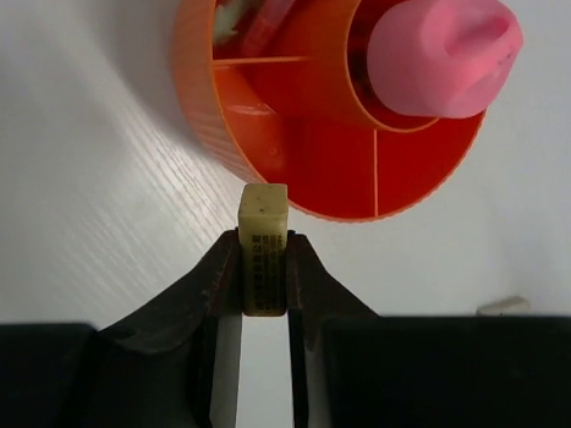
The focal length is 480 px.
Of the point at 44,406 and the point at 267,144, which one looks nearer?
the point at 44,406

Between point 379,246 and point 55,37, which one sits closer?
point 55,37

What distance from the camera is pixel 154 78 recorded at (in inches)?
9.96

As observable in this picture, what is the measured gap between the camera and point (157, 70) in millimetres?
252

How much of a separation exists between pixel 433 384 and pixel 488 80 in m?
0.137

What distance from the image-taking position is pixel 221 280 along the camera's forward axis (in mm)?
105

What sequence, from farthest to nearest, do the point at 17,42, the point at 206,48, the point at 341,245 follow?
the point at 341,245 → the point at 17,42 → the point at 206,48

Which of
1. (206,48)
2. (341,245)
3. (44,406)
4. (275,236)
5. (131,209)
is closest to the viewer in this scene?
(44,406)

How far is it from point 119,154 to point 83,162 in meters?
0.018

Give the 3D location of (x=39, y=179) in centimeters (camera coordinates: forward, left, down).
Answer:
(24.0, 12.4, -1.8)

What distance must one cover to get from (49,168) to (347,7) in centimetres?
16.7

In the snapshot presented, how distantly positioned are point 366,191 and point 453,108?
0.076 meters

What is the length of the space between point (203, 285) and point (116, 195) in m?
0.175

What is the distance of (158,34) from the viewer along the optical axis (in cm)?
24.9

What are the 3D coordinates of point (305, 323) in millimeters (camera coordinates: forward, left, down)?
(81, -3, 18)

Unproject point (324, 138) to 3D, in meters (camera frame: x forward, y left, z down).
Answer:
(0.240, -0.020, -0.038)

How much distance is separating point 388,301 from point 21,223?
0.248 metres

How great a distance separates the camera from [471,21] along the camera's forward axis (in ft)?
0.472

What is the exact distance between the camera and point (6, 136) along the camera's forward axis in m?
0.229

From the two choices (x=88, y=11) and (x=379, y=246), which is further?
(x=379, y=246)

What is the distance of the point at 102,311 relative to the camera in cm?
26.9

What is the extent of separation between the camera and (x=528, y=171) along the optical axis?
0.399 m

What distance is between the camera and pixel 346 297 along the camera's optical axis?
0.094 meters
